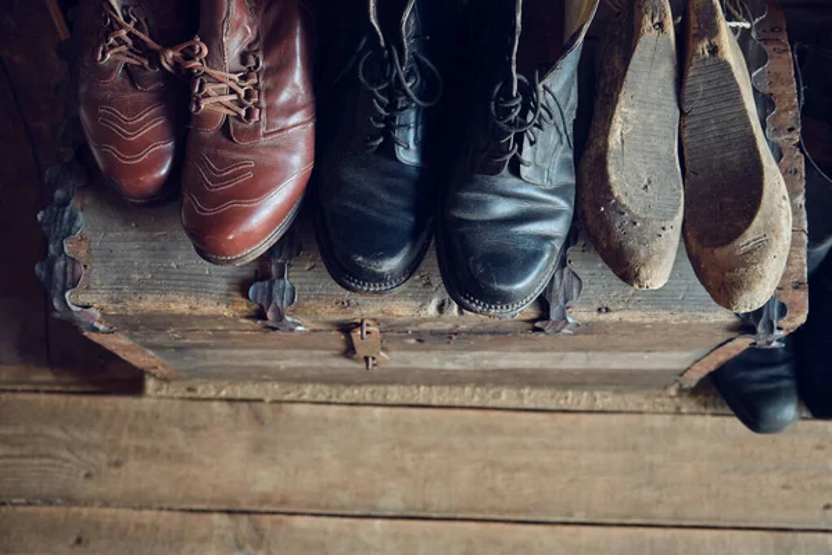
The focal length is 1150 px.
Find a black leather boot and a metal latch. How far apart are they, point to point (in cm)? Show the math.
Black leather boot: pixel (760, 387), depth ≈ 131.8 cm
Metal latch: pixel (368, 346), depth ≈ 123.3 cm
Difference across the image ≈ 45.0 cm
Depth difference = 131.8 − 123.3 = 8.5 cm
Total distance = √(difference across the image² + depth difference²) = √(45.0² + 8.5²) = 45.8 cm
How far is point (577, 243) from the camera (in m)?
1.160
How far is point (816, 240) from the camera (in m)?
1.239
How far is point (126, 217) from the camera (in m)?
1.168
